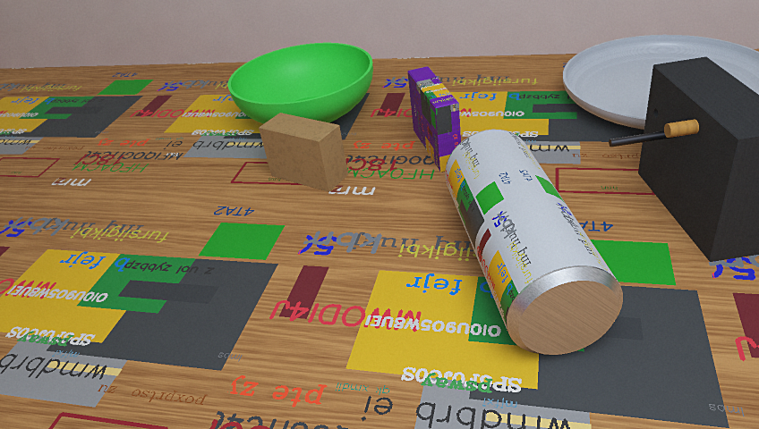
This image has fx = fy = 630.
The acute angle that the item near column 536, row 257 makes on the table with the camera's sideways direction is 82°.
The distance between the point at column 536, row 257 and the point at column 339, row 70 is 0.33 m.
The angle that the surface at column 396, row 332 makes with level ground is 0°.
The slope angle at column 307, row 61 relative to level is 66°.
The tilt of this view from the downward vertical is 54°.
